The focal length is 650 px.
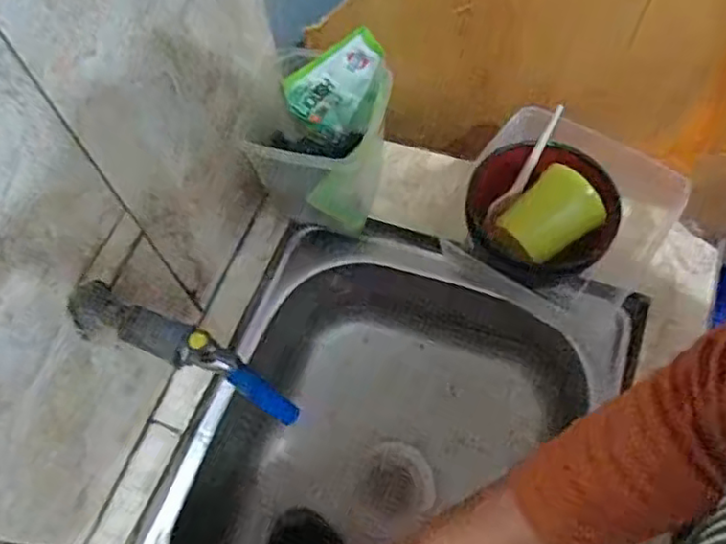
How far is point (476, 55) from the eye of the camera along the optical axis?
747mm

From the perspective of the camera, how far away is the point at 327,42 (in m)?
0.70

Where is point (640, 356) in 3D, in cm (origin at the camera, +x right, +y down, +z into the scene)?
(28.3, 8.6, 66.7)

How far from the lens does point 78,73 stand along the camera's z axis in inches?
16.56

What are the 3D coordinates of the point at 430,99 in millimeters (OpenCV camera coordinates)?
(84, -214, 810)

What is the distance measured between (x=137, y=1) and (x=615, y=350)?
53.8cm

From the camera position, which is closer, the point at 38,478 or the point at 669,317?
the point at 38,478

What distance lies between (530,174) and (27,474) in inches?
20.14

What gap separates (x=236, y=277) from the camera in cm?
73.9

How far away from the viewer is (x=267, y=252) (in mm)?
744

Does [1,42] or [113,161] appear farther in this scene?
[113,161]

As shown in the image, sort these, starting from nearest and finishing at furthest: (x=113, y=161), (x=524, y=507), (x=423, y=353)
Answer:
(x=524, y=507)
(x=113, y=161)
(x=423, y=353)

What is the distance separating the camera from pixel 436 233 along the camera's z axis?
2.424ft

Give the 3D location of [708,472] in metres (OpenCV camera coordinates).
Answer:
(0.192, 0.111, 0.363)

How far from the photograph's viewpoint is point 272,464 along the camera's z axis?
74.3cm

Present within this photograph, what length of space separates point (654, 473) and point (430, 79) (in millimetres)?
541

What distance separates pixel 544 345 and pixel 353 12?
0.41 meters

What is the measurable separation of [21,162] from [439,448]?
551mm

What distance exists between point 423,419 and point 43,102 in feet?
1.78

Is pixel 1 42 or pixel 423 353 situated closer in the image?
pixel 1 42

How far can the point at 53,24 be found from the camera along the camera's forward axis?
1.274 feet

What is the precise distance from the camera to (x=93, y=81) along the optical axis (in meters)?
0.44

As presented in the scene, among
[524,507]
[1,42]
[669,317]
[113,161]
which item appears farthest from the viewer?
[669,317]
